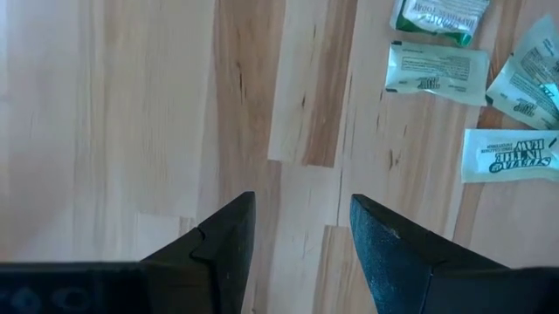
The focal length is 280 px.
Moving sideways at a steady speed, the green packet at pixel (x=447, y=17) would exit the picture slowest by heading which way, left or right?
Answer:
Left.
Suppose the image is mirrored top-to-bottom; is the green packet at pixel (x=447, y=17) then positioned higher in it than the larger packet at pixel (x=522, y=91)?
Answer:
No.
Zoomed in at the top of this image and scrolling down, which of the green packet at pixel (x=447, y=17) or the larger packet at pixel (x=522, y=91) comes into view first?
Answer:
The green packet.
